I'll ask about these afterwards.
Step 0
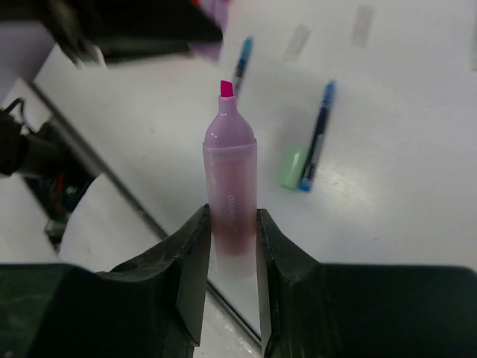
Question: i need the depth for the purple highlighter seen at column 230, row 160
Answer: 124 mm

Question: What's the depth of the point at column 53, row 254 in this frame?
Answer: 447 mm

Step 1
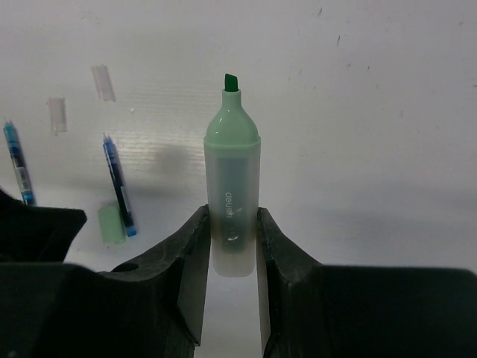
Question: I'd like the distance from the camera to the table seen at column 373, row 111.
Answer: 304 mm

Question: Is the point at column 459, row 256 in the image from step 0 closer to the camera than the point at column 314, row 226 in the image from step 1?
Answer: yes

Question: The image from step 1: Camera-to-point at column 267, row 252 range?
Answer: 88 mm

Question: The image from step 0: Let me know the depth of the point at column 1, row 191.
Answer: 557 mm

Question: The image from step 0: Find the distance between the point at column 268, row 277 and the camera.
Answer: 63 mm

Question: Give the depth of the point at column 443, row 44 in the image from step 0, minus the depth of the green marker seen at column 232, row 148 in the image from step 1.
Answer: 141 mm

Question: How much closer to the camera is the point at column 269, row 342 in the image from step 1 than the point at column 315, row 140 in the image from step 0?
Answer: 216 mm

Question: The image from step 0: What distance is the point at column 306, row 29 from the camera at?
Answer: 327 mm

